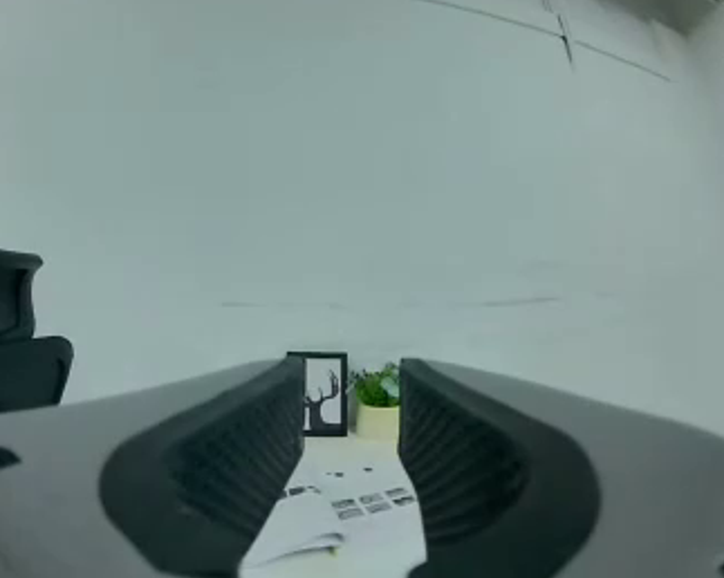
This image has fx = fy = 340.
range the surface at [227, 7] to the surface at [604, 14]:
189.4 cm
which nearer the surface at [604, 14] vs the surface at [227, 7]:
The surface at [227, 7]
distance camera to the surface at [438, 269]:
96.3 cm
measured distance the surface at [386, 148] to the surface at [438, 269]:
38.3 cm
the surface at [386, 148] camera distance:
92.4 cm
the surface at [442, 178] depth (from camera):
96.3 cm
